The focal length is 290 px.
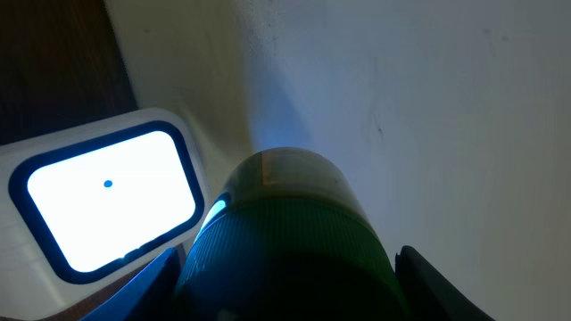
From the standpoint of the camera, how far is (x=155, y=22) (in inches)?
8.51

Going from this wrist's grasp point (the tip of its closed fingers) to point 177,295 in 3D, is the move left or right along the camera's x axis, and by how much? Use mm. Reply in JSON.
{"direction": "left", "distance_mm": 24}

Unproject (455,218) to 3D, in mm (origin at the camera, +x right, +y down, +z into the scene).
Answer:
(98, 34, 163)

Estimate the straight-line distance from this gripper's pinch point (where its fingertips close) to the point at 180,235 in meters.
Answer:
0.117

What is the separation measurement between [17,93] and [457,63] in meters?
0.259

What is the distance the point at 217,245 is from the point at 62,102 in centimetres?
20.1

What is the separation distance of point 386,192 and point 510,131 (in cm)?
6.9

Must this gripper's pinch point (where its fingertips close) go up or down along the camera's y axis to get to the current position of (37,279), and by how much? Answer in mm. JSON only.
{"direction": "down", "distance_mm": 24}

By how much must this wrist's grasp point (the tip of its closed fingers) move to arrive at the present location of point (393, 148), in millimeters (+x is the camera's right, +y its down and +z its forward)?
(64, -41, 72)

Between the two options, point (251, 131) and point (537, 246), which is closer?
point (537, 246)

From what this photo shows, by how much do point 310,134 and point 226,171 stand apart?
82mm

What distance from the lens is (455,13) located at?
0.133m

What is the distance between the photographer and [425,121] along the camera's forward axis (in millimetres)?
154

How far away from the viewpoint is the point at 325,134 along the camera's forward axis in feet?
0.602

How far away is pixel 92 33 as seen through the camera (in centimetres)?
22.4

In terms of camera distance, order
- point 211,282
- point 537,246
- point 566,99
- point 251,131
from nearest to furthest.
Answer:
1. point 211,282
2. point 566,99
3. point 537,246
4. point 251,131

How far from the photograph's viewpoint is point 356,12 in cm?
15.2

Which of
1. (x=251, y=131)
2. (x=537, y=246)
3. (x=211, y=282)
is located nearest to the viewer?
(x=211, y=282)

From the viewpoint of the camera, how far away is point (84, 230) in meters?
0.153

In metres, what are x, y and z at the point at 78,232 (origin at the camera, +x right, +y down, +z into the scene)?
(-0.108, 0.038, 0.151)

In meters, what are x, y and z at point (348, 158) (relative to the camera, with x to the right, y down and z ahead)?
(0.041, -0.001, 0.182)

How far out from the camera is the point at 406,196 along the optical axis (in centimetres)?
17.3

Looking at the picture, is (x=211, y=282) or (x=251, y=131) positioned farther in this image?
(x=251, y=131)

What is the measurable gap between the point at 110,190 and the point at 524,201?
0.219 meters

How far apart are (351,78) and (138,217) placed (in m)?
0.149

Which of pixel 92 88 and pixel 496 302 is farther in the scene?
pixel 92 88

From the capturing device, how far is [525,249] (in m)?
0.151
